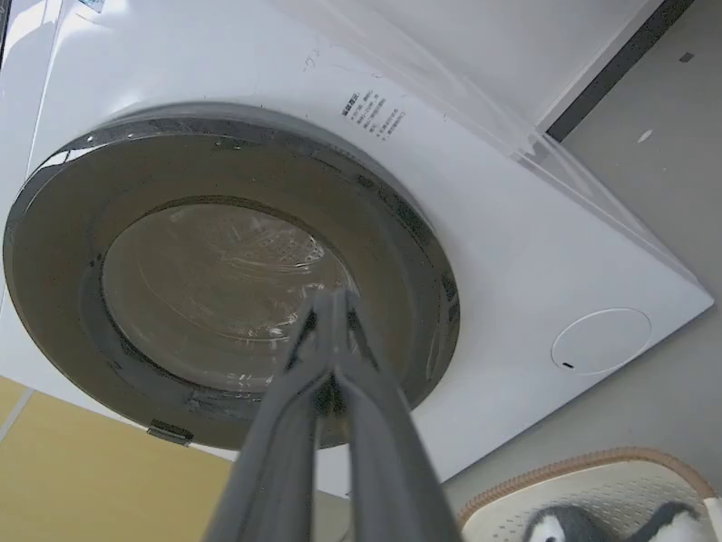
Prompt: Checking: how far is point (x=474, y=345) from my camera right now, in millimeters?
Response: I'd say 552 millimeters.

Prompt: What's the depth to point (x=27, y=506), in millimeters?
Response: That's 911 millimeters.

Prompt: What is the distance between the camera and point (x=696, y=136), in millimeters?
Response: 667 millimeters from the camera.

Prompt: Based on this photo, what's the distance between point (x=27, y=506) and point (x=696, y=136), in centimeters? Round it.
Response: ~144 centimeters

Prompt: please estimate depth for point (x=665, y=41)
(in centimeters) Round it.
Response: Point (x=665, y=41) sits about 79 centimeters away.

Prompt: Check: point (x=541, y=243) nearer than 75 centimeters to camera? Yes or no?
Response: Yes.

